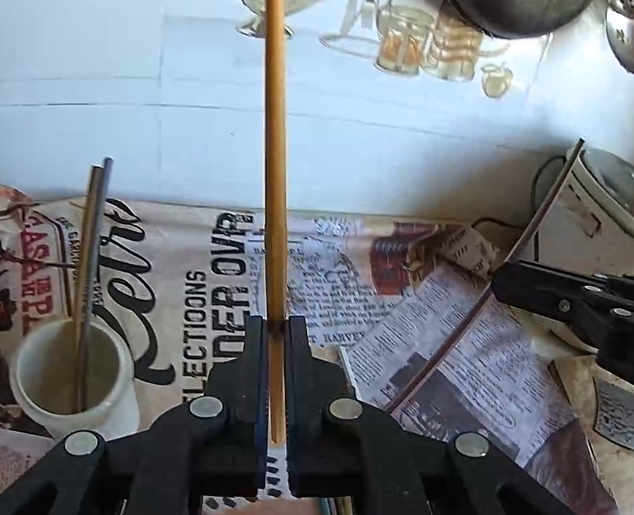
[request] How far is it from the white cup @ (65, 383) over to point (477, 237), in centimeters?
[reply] 50.7 cm
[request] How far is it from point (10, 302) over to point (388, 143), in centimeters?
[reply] 46.3 cm
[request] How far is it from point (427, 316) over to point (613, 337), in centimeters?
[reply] 37.8 cm
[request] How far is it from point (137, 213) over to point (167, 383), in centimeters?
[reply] 18.5 cm
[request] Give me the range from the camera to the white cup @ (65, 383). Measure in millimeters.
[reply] 256 mm
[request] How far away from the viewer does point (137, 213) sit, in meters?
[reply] 0.405 m
